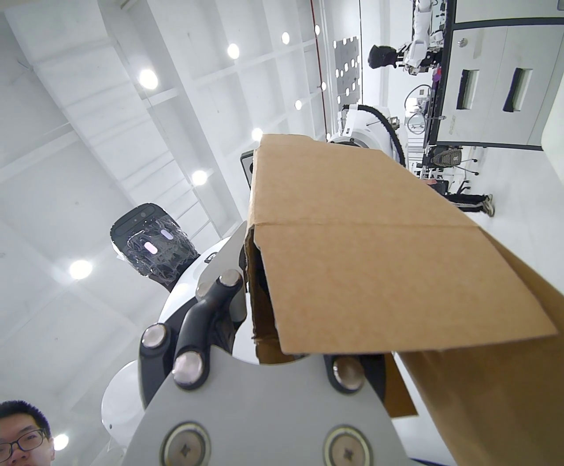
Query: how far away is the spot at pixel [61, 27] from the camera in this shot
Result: 197.6 centimetres.
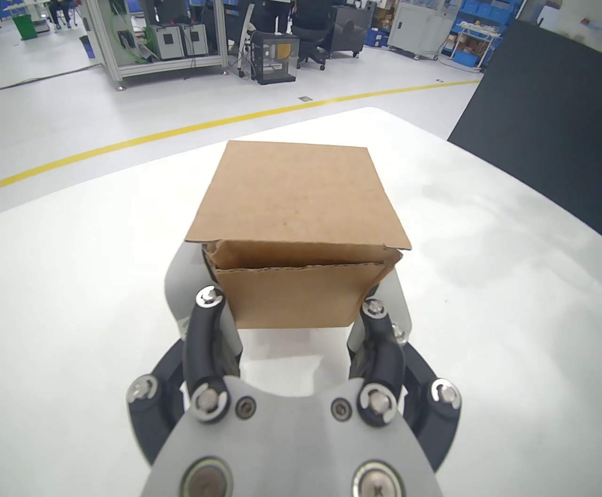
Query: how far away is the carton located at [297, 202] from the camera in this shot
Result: 9.6 centimetres.
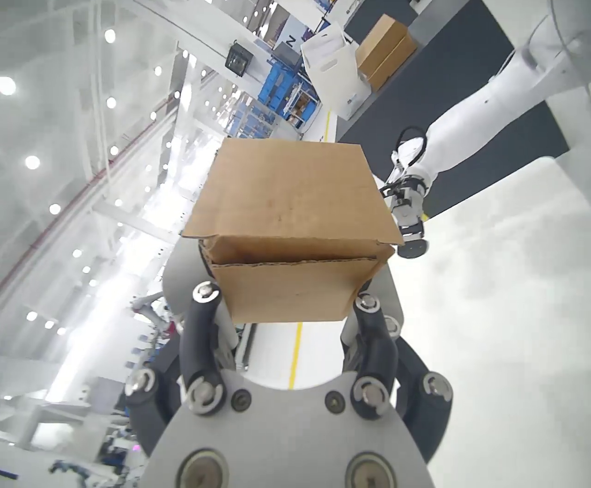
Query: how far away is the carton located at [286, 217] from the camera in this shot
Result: 8.9 centimetres.
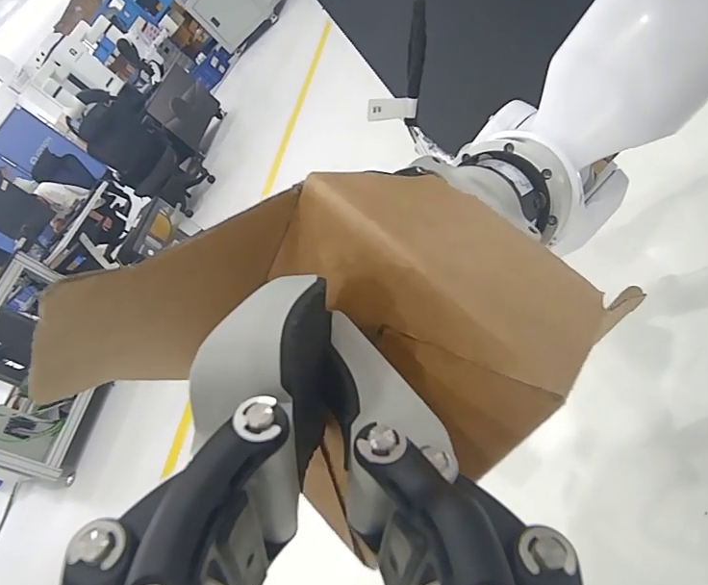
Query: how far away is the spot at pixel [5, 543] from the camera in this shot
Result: 276.9 centimetres.
